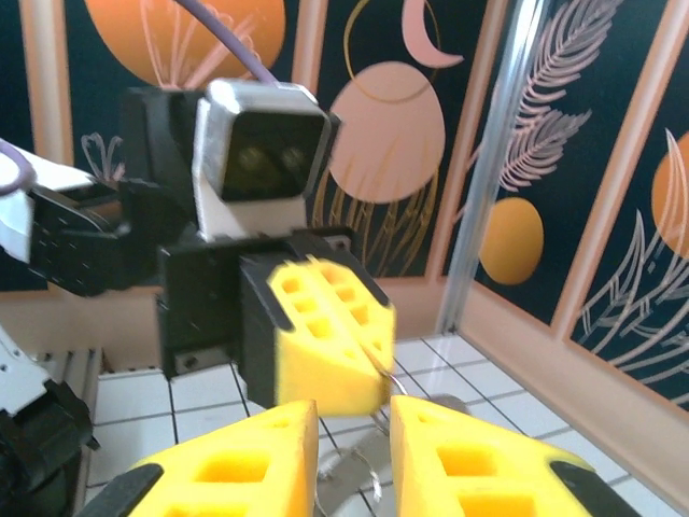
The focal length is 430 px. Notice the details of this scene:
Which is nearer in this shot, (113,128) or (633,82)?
(113,128)

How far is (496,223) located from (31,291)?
84.6cm

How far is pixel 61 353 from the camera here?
2.233 feet

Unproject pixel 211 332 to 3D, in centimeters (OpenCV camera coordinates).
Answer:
(-5.9, 3.1, 18.8)

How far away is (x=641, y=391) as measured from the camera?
25.46 inches

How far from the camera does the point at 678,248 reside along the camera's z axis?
1.964ft

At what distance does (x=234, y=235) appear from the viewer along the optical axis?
0.196m

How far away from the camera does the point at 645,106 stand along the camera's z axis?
0.633 metres

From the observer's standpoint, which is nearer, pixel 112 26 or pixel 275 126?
pixel 275 126

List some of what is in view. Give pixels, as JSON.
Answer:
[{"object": "wire ring", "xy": [398, 386]}]

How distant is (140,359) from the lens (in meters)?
0.742

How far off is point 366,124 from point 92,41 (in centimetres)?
42.7

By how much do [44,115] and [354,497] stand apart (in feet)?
2.074

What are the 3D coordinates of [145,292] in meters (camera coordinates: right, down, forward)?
(-0.330, 0.049, 0.705)

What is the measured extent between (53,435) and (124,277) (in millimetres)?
230

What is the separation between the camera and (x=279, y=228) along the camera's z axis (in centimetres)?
20.8

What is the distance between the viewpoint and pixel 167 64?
59.1 cm

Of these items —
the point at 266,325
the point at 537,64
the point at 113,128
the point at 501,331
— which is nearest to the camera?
the point at 266,325
